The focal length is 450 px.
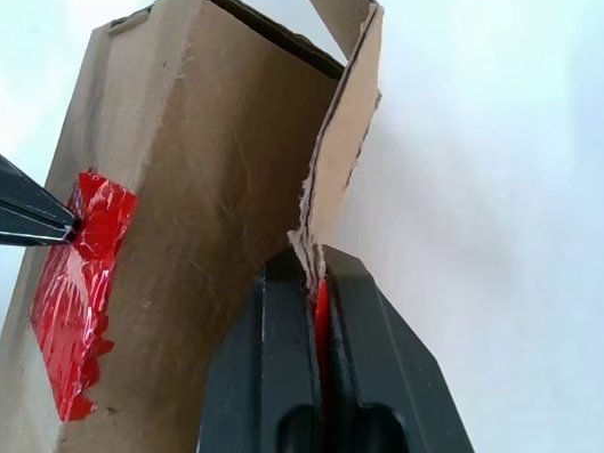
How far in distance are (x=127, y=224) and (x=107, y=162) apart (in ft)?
0.09

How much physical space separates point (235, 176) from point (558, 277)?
0.08 meters

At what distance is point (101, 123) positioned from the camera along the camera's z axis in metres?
0.13

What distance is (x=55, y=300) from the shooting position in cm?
11.6

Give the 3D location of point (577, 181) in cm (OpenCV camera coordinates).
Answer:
(7.0, -1.1, 11.6)

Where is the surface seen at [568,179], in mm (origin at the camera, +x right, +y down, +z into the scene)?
(68, -12, 117)

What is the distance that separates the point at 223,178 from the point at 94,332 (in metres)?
0.04

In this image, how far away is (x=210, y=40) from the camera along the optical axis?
0.10 metres

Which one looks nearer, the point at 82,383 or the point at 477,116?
the point at 82,383

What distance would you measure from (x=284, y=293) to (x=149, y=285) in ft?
0.13

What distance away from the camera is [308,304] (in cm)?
6.8

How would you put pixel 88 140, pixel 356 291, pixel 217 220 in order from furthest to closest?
pixel 88 140
pixel 217 220
pixel 356 291

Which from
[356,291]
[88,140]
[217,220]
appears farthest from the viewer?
[88,140]

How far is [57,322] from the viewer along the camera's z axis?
0.11 meters

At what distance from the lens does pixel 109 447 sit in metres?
0.09

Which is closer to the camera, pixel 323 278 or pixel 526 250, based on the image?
pixel 323 278

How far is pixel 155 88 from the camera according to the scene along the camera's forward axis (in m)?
0.10

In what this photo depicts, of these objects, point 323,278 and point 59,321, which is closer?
point 323,278

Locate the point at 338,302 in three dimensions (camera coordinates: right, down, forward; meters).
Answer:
(0.005, 0.012, 0.069)

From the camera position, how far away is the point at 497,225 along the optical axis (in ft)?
0.40

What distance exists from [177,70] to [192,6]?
0.01 m

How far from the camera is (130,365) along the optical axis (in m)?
0.09

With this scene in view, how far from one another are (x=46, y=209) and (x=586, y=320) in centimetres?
13.8
